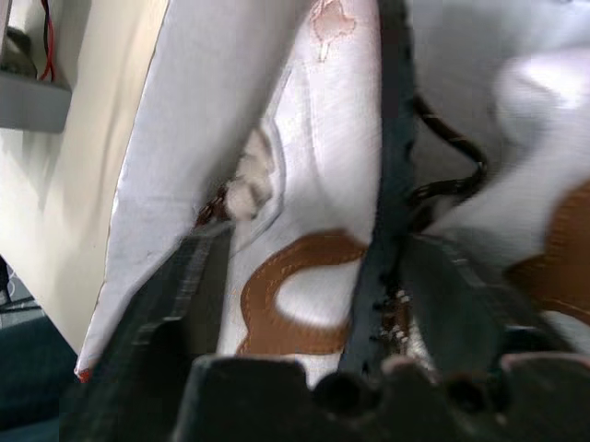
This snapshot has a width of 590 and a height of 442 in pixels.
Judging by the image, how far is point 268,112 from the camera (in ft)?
0.361

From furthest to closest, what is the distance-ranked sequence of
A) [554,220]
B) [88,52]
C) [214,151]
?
[88,52], [214,151], [554,220]

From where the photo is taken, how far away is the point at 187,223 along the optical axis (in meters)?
0.153

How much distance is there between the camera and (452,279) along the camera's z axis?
77mm

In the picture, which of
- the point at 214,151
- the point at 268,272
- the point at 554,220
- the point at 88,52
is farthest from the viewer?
the point at 88,52

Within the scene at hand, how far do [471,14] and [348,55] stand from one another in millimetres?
61

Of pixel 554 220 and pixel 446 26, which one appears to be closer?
pixel 554 220

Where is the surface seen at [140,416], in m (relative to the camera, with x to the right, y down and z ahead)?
(-0.025, 0.033, 0.061)

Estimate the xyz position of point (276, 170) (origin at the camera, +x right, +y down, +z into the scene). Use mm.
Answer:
(-5, -15, 108)

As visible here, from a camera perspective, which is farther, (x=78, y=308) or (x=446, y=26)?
(x=78, y=308)

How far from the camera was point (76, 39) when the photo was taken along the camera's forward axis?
0.286 meters

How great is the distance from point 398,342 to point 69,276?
0.999ft

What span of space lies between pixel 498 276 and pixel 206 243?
65 millimetres

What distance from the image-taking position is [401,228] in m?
0.100

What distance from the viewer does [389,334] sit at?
0.344 feet

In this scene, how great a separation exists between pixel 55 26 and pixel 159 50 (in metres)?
0.266

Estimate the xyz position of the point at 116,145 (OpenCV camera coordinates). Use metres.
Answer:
(-0.127, -0.055, 0.262)

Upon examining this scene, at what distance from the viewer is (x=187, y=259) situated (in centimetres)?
7.8

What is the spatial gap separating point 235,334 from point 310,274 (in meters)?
0.034

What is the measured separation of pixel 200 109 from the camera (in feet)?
0.452

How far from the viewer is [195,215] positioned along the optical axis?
15.3 cm

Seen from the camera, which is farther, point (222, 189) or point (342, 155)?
point (222, 189)

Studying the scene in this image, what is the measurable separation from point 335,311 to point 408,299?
0.021 m
